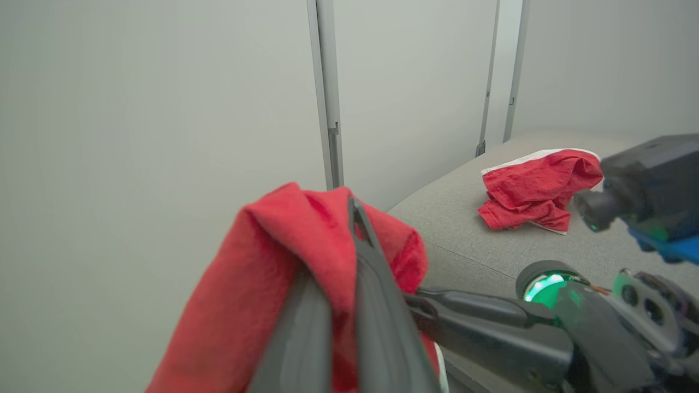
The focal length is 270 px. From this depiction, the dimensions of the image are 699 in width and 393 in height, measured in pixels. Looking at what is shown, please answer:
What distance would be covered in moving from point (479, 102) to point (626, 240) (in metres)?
1.160

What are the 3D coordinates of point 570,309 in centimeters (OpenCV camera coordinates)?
(9.2, 5.1, 10.8)

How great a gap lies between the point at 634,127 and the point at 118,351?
5.830 feet

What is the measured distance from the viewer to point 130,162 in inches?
16.59

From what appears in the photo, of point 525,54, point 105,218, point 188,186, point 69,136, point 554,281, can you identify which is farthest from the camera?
point 525,54

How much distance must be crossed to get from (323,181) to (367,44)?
39.7 centimetres

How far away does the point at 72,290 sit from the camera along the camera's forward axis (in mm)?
400

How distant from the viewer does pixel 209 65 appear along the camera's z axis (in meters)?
0.472

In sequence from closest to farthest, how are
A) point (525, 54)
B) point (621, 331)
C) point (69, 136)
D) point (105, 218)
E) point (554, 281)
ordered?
point (621, 331), point (554, 281), point (69, 136), point (105, 218), point (525, 54)

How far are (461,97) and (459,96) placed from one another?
26 millimetres

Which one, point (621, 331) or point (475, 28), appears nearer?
point (621, 331)

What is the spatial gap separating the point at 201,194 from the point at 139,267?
0.164 metres

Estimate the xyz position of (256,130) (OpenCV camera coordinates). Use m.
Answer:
(-0.193, -0.122, 0.564)

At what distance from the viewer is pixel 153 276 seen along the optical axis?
1.583 feet

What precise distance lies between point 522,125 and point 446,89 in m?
0.618

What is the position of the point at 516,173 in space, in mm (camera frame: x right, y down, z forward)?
(288, -26, 456)

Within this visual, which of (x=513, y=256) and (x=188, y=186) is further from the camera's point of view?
(x=188, y=186)

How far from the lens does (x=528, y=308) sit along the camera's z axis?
113 millimetres

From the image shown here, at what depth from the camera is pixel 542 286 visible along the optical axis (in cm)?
17.0

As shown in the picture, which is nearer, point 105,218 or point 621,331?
point 621,331

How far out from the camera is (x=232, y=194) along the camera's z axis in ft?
1.830

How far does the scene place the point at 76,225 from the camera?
388 millimetres

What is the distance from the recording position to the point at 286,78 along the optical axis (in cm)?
58.5
